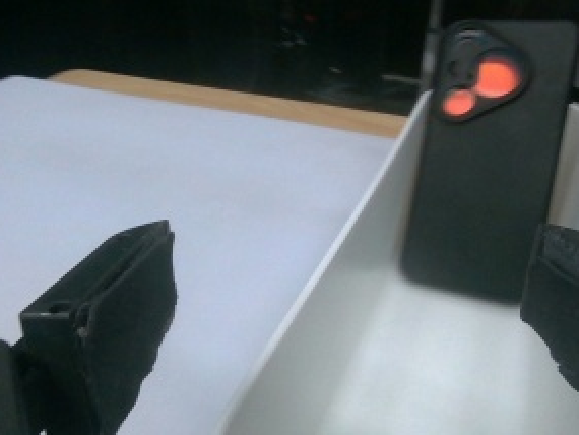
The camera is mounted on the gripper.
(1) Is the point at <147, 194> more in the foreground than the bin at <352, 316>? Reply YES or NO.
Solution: NO
